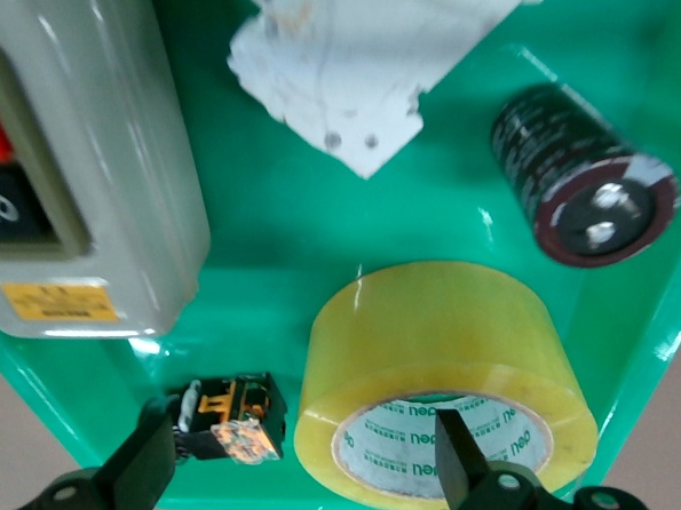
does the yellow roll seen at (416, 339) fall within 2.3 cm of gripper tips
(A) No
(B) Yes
A

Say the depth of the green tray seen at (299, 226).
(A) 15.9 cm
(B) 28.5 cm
A

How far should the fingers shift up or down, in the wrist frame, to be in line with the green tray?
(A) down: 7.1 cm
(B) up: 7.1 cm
B

